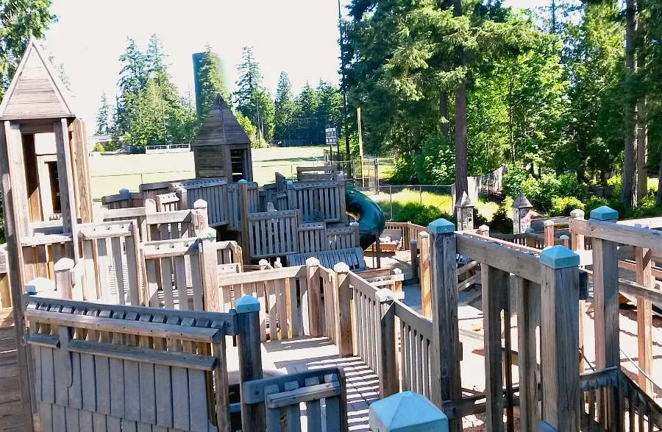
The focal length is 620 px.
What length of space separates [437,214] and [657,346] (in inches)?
627

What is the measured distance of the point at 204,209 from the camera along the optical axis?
9539 mm

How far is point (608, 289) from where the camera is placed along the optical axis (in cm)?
556

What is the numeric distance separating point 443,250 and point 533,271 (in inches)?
36.2

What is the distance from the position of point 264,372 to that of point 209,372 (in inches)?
65.9

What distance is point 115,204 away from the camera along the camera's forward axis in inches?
524

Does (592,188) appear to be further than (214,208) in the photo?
Yes

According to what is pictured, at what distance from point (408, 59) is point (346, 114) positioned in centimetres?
1390

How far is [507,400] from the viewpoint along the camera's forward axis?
4.66m

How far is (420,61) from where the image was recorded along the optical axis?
25.8 meters

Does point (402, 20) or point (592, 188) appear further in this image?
point (592, 188)

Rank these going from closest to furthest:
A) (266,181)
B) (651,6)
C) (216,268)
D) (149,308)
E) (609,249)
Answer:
(149,308)
(609,249)
(216,268)
(651,6)
(266,181)

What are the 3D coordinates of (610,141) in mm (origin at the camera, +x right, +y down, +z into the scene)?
(14418, -3837, 32062)

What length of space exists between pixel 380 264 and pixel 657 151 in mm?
18272

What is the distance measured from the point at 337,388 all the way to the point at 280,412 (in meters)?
0.39

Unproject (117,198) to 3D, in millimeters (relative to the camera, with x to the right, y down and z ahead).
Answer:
(-4569, -377, 13273)

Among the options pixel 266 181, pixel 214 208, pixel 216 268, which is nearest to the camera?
pixel 216 268

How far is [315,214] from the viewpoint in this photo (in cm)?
1784

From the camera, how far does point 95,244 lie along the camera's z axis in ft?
25.2

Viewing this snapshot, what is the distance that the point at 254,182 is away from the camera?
16.7m

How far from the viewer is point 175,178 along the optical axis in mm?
50625

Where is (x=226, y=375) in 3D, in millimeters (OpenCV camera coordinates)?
(-744, 1141, 4438)

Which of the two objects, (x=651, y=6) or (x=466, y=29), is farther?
(x=466, y=29)
